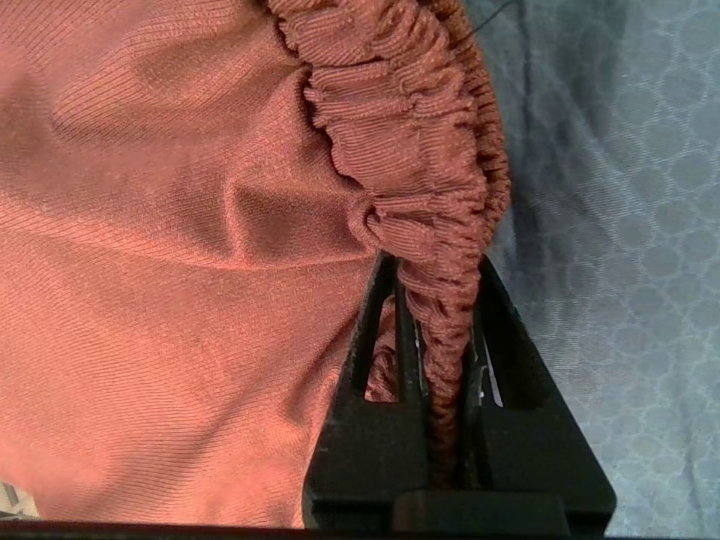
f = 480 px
The point at 650,150 lies at roughly 9 centimetres from the camera.
From the lens, the point at 709,117 is about 8 centimetres away.
Measured from the camera, the point at 709,442 is 11 centimetres away.
The range from the camera to the point at 337,236 is 12 centimetres.
